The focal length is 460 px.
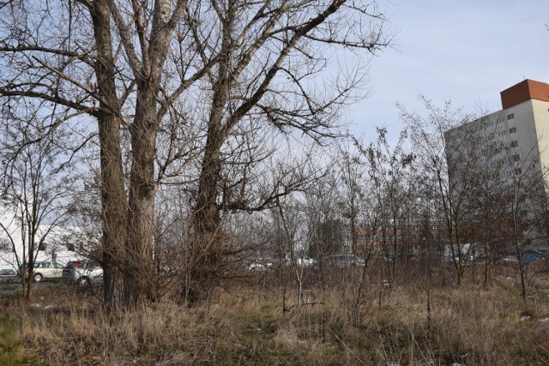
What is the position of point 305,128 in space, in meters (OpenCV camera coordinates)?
(0.60, -1.05, 8.83)

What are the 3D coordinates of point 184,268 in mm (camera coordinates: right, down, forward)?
(-1278, 1211, 6527)

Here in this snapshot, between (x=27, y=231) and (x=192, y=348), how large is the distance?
9.59 m

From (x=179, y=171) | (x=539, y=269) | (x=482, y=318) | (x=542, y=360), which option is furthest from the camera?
(x=539, y=269)

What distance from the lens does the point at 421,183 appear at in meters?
13.4

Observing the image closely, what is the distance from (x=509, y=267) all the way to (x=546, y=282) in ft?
10.6

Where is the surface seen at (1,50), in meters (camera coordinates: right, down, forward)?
(-4.08, -1.98, 6.90)

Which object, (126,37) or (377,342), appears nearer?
(377,342)

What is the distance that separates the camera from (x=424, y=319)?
639 cm

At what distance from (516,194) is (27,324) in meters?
11.1

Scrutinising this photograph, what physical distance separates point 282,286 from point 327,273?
4.96ft

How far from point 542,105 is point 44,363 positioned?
63.0 m

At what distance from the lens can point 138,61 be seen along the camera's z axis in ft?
23.8

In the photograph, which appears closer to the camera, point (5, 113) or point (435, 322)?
point (435, 322)

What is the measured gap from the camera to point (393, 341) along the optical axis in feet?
18.4

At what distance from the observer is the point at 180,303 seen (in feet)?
22.7

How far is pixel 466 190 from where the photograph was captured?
12.5 m

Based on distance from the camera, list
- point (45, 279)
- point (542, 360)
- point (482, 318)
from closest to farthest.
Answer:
point (542, 360), point (482, 318), point (45, 279)

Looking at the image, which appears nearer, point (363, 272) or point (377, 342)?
point (377, 342)

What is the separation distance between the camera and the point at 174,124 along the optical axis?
269 inches

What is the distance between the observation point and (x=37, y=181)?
1202cm

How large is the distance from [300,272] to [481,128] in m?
7.64

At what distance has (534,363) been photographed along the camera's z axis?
468cm
